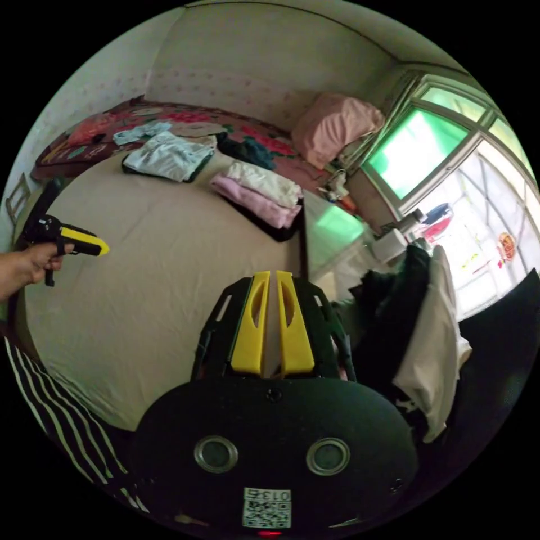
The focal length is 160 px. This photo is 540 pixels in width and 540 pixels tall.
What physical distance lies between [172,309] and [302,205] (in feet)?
1.875

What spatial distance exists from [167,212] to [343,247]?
63.7 centimetres

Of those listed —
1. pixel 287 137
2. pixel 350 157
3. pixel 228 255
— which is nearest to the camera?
pixel 228 255

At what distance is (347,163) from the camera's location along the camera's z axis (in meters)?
1.252

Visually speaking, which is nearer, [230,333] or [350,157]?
[230,333]

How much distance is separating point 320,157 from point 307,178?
0.520 metres

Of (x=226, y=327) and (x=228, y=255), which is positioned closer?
(x=226, y=327)

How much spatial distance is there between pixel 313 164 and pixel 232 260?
1.427 metres

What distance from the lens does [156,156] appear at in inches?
15.26

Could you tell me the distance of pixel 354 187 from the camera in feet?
4.206

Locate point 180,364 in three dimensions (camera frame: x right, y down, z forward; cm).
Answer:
(-18.7, 18.1, 26.4)

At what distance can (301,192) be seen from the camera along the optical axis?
24.76 inches

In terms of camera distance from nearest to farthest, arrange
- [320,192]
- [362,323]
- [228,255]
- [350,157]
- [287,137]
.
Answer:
1. [362,323]
2. [228,255]
3. [320,192]
4. [350,157]
5. [287,137]

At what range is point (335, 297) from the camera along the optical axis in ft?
1.511

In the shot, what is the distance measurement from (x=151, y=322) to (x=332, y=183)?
4.243 feet

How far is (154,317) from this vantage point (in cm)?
28.0

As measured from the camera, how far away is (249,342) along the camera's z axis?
6.9 centimetres

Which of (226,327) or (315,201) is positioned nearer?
(226,327)

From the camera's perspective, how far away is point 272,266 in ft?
1.528

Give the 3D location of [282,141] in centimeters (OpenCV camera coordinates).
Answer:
(11.5, -142.8, 131.7)

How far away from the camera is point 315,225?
0.561 metres

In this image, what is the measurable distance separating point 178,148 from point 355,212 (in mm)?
1188

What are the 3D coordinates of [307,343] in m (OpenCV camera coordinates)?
(0.016, 0.031, 0.067)
